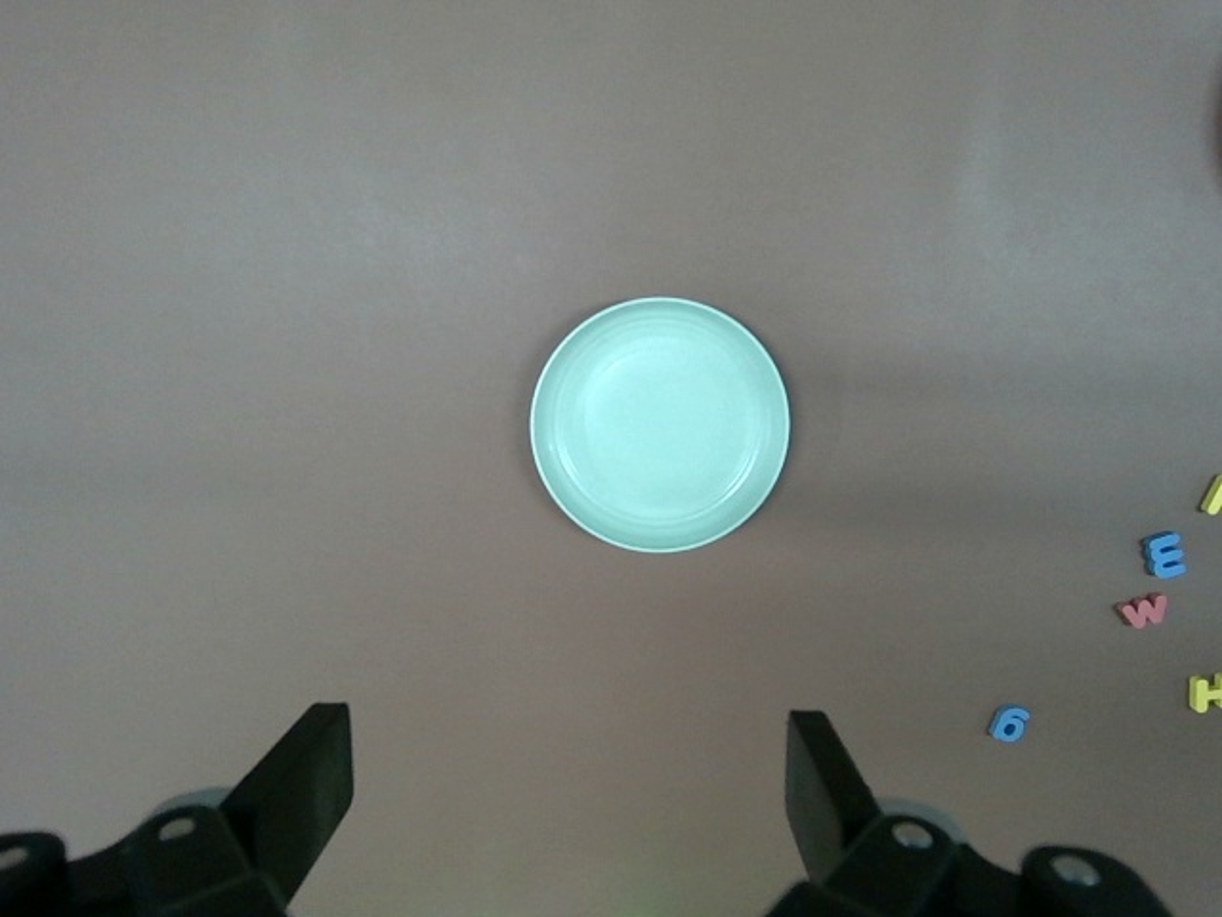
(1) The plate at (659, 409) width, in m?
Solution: 0.200
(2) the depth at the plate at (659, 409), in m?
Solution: 0.590
